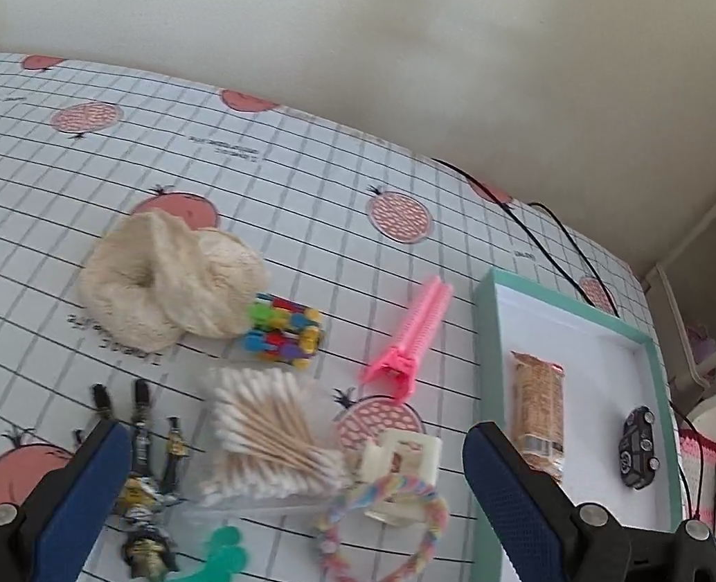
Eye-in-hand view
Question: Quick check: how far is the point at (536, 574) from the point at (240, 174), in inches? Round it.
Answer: 14 in

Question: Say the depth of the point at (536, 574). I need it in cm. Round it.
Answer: 7 cm

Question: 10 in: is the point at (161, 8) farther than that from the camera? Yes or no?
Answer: yes

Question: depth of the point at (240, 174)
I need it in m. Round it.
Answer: 0.35 m

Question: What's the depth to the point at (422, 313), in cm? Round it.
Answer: 29 cm

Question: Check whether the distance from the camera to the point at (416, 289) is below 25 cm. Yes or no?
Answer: no

